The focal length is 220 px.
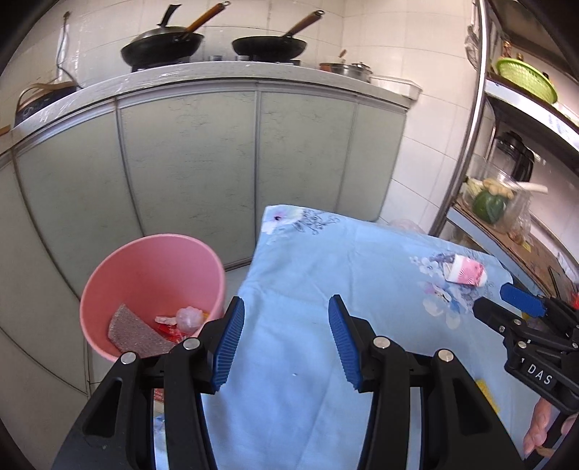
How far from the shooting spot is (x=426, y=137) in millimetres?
816

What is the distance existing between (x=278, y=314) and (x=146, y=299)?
28.1 centimetres

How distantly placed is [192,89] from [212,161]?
9.01 inches

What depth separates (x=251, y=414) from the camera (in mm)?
159

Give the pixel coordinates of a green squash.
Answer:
[489, 206]

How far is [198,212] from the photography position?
670 mm

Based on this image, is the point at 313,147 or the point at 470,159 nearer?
the point at 470,159

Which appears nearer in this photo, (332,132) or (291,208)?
(291,208)

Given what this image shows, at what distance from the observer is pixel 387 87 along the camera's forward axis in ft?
2.568

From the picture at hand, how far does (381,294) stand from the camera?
288 millimetres

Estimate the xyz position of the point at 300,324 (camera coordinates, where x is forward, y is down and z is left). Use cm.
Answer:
(24.4, 9.0, -1.5)

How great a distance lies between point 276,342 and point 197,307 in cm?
25.1

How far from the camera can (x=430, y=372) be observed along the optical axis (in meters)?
0.061

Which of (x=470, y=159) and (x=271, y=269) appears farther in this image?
(x=470, y=159)

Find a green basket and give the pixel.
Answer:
(527, 78)

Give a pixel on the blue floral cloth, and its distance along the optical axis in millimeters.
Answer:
[326,289], 288 millimeters

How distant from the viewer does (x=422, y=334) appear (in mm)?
238

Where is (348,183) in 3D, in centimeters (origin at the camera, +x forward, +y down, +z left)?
(94.1, -27.9, -26.8)

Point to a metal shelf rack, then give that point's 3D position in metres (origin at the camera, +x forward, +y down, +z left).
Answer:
(467, 145), at (0.395, -0.263, -0.468)

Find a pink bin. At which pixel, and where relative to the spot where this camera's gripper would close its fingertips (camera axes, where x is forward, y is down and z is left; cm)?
[152,268], offset (21.2, 0.5, 24.0)

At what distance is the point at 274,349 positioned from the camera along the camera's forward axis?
217 mm

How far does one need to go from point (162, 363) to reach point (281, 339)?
0.173 meters
